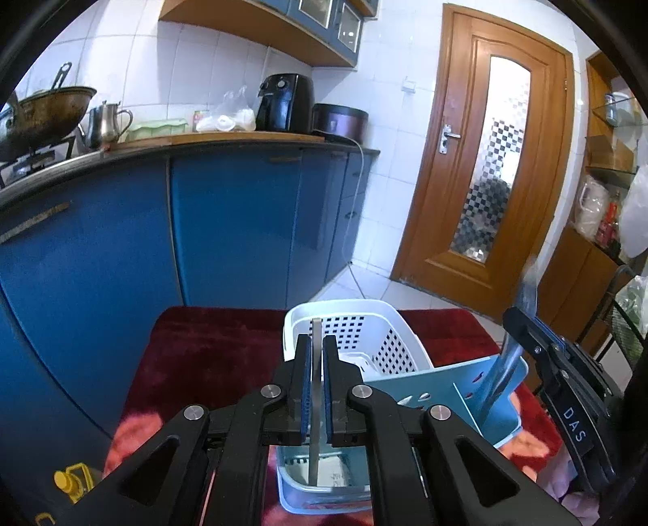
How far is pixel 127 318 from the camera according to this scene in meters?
0.401

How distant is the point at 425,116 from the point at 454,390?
4.786ft

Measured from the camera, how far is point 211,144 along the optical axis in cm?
42.3

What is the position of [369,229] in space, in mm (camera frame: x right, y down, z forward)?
(324, -309, 1573)

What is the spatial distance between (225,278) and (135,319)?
282 millimetres

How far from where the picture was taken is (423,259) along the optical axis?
1.480 metres

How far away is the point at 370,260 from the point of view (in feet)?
5.468

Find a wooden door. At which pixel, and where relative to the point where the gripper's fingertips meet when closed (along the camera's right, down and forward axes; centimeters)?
[486,162], offset (93.1, -67.1, 92.0)

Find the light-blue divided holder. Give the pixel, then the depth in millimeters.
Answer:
(442,384), 152 millimeters

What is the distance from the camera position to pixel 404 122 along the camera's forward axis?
1.176 metres

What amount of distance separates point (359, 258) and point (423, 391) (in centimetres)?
157.4

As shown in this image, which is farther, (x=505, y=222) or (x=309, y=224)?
(x=505, y=222)

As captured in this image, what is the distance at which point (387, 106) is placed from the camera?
1.173 meters

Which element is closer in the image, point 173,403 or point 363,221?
point 173,403

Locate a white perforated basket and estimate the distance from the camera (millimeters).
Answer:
[389,336], 274 millimeters

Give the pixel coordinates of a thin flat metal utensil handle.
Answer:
(315, 453)

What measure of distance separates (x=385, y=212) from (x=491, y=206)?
0.663m

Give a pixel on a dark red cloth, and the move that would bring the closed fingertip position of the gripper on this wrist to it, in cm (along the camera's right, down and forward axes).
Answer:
[211, 352], offset (-13.9, 6.3, 16.1)

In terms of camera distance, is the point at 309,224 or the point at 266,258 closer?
the point at 266,258

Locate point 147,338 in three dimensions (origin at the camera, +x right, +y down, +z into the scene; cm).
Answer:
(-39.1, 13.9, 46.0)

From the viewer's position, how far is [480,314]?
4.614 feet

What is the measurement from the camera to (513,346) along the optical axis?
0.442ft
